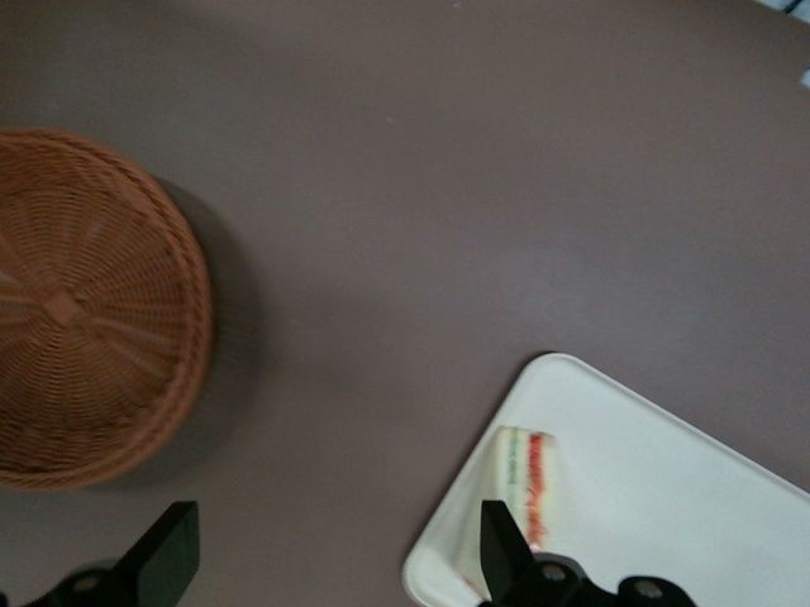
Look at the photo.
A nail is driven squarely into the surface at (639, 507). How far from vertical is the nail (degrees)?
0 deg
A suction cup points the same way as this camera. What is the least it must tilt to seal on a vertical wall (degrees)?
87 deg
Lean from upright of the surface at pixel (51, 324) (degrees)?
88 deg
